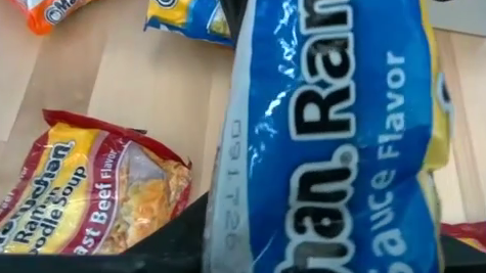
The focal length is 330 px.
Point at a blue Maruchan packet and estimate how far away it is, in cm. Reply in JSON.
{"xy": [322, 232], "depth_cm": 5.7}
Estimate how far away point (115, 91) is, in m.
0.266
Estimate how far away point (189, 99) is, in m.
0.278
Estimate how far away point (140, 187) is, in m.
0.218
